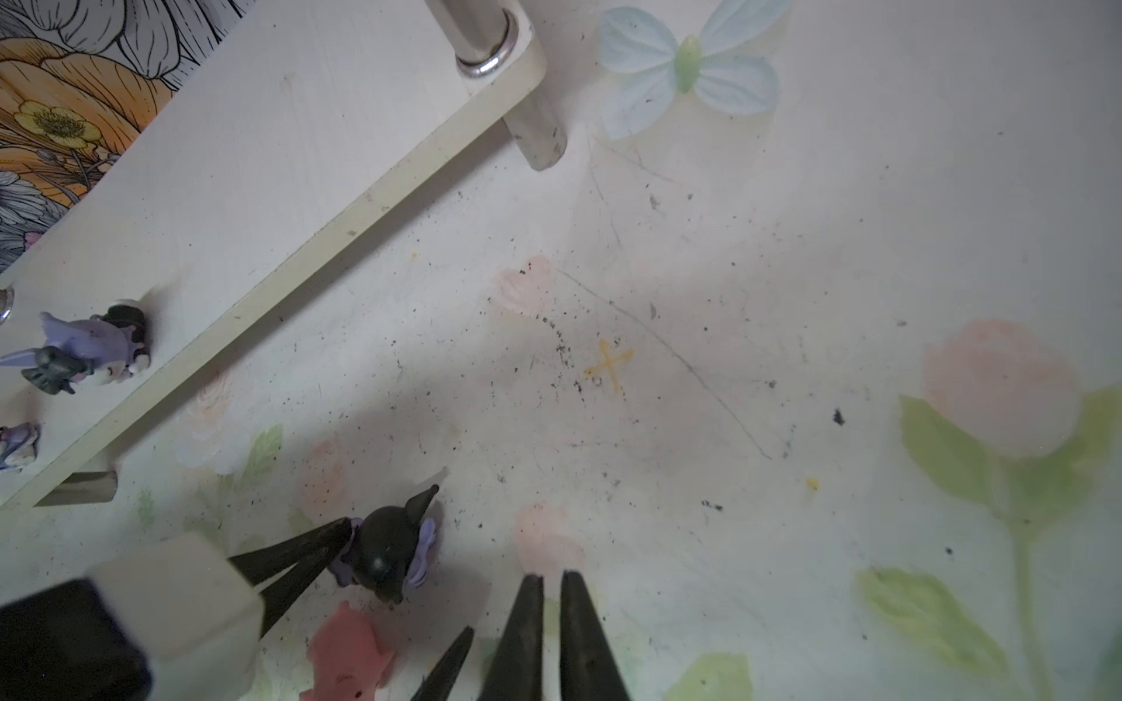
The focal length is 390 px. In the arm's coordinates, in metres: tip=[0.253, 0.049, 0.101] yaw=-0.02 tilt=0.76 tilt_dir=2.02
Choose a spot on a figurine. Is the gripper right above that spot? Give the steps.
Figurine: at (95, 351)
Going straight down, the gripper lands at: (627, 528)
Gap right in the picture ≈ -0.261 m
Gap up in the picture ≈ 0.085 m
Picture right, in the arm's axes = (cos(yaw), sin(yaw)) = (cos(-0.02), sin(-0.02)) = (1.000, -0.020)
Picture up, in the arm's axes = (-sin(yaw), cos(yaw)) = (0.020, 1.000)
Move = gap right × picture right + gap up × picture up = -0.261 × (1.000, -0.020) + 0.085 × (0.020, 1.000) = (-0.259, 0.090) m
Goal = tip + move = (0.253, 0.049) + (-0.259, 0.090) = (-0.006, 0.139) m
Length of the move = √((-0.259)² + 0.090²) = 0.274 m
Lined up (within 0.02 m)? 0.274 ≥ 0.02, so no
